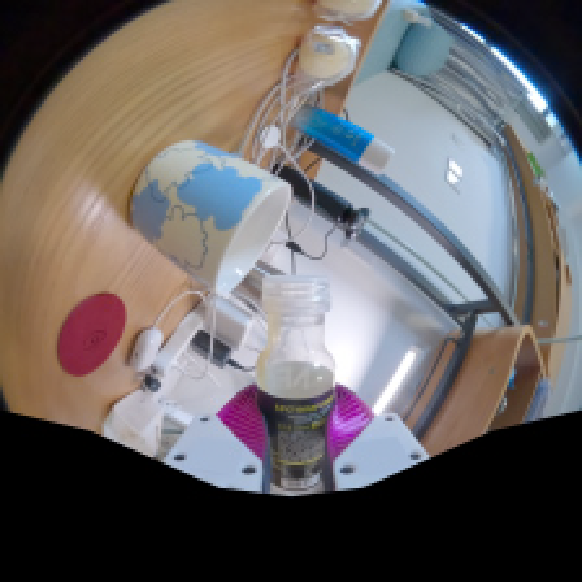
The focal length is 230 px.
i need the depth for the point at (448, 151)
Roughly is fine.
Approximately 62 centimeters.

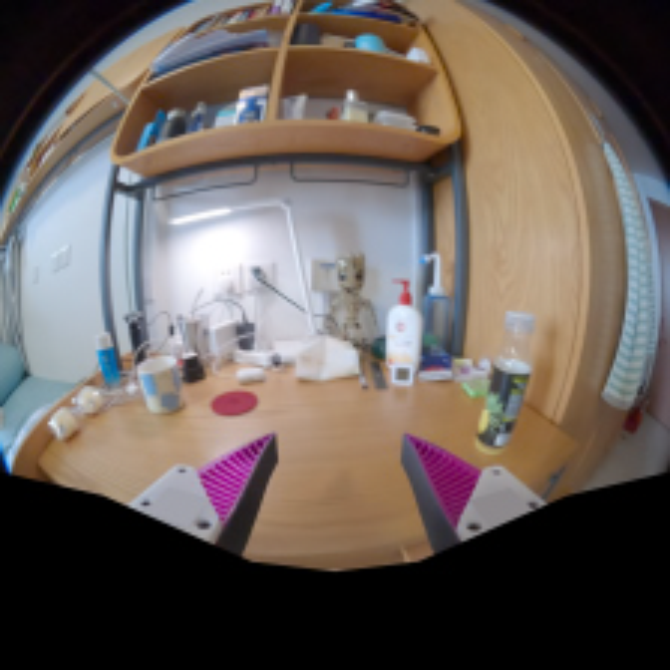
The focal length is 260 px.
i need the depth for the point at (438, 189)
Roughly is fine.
Approximately 62 centimeters.

